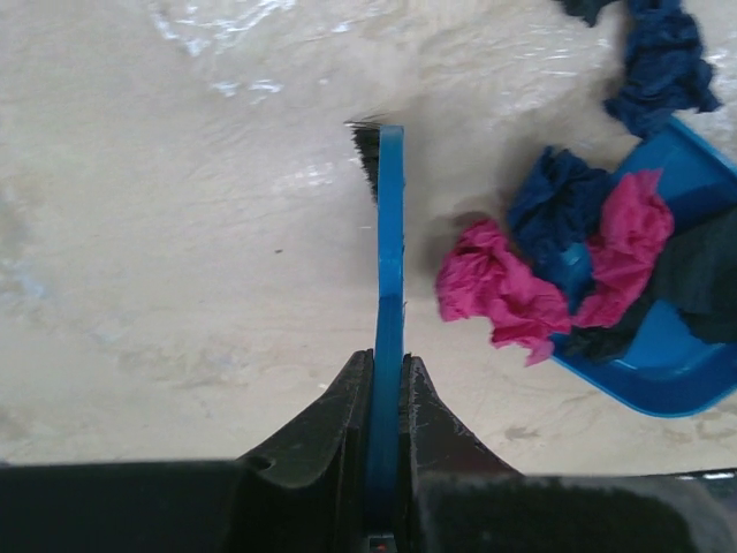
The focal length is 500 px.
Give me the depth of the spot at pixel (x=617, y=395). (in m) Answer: 0.25 m
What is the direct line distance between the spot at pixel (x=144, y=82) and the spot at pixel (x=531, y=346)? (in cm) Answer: 20 cm
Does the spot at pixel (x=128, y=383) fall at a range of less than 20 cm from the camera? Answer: no
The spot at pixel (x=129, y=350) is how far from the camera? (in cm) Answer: 32 cm
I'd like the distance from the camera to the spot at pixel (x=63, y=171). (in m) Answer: 0.24 m
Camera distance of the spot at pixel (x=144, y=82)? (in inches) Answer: 8 in
